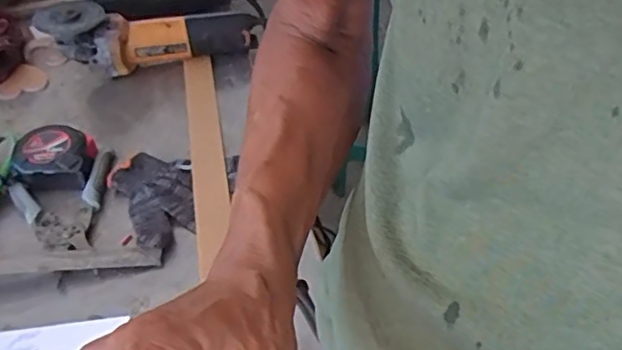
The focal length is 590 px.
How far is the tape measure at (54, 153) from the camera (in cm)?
69.4
